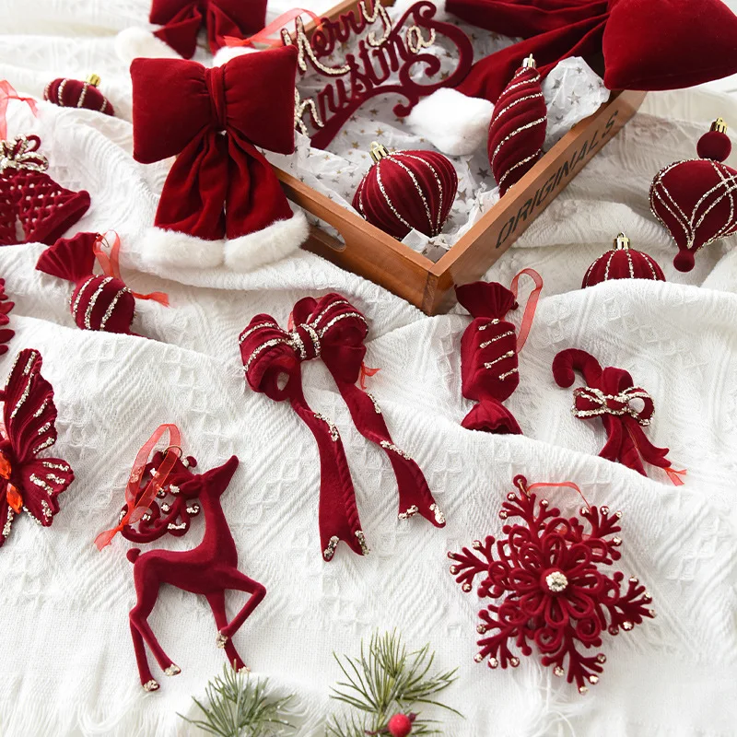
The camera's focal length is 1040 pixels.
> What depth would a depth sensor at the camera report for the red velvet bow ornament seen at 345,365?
57.6 centimeters
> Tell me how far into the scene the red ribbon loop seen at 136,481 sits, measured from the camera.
53.3 centimeters
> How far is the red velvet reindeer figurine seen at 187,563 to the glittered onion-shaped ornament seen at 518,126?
32.1 centimeters
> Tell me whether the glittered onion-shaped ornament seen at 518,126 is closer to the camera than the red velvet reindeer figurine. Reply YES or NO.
NO
